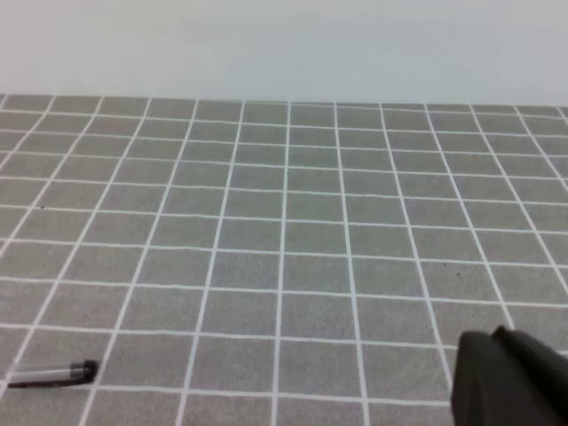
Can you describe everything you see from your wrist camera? I see a grey surface divided by pale lines into a grid, with a plain light area beyond its far edge. A slim, pen-like object with a dark end and a shiny, lighter part lies at the lower left. A blurry dark shape, probably part of my gripper, shows at the lower right.
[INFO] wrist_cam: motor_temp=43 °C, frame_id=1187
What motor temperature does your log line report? The log line reports a motor temperature of 43 °C.
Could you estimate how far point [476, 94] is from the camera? 57.7 cm.
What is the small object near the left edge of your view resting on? The slim dark object is lying on the grey tiled surface.
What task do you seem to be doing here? Unclear, possibly reaching for the pen-like object
